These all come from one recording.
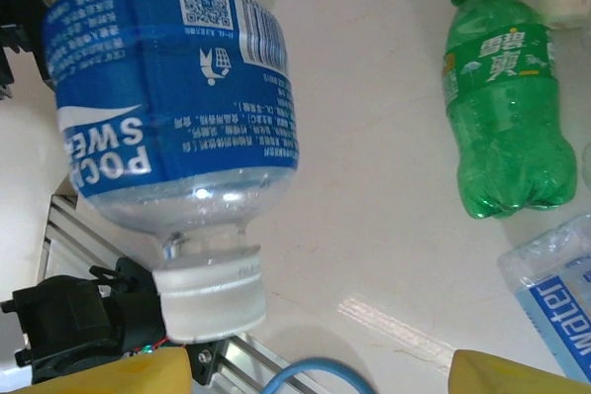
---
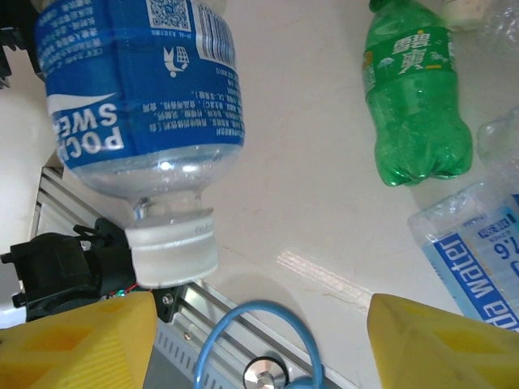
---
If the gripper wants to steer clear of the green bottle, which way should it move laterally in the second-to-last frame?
left

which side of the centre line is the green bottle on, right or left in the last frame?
right

